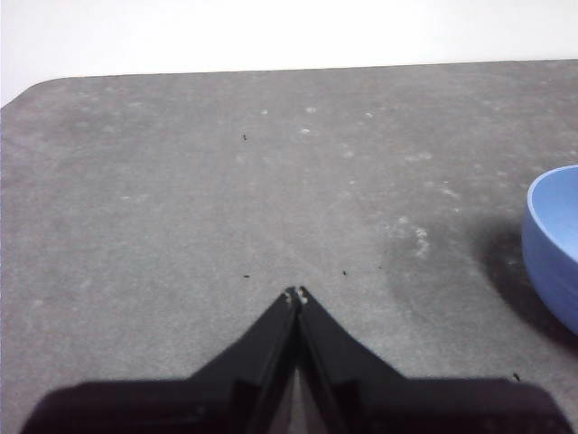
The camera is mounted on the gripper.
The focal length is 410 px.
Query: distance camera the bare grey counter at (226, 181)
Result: 418 mm
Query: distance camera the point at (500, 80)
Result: 683 mm
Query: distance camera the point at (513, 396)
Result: 54 mm
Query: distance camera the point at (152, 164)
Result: 448 mm
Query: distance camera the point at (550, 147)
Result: 479 mm
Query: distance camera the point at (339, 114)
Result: 567 mm
